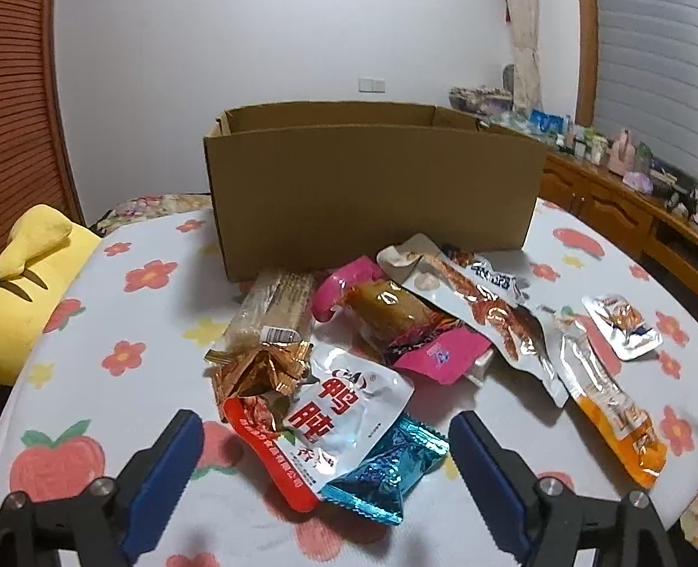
[request] How far does the camera sit from pixel (103, 173)?
1: 4.37 m
2: 1.65 m
3: 2.69 m
[reply] 2
[request] Okay, pixel (254, 563) versus pixel (268, 96): which one's closer to the camera?
1: pixel (254, 563)
2: pixel (268, 96)
[reply] 1
[request] Which is at less depth: pixel (558, 234) or pixel (409, 96)?
1: pixel (558, 234)
2: pixel (409, 96)
[reply] 1
[request] Is it pixel (110, 429) or pixel (527, 60) that's closer to the camera?
1: pixel (527, 60)
2: pixel (110, 429)
[reply] 2
[request] How distant is pixel (558, 234) from pixel (527, 60)?
1: 0.49 m
2: 1.95 m
3: 0.98 m
4: 3.89 m
[reply] 2
[request] Could you work out the distance between pixel (110, 429) and pixel (254, 563)?
1: 0.08 m
2: 0.17 m
3: 0.12 m
[reply] 3
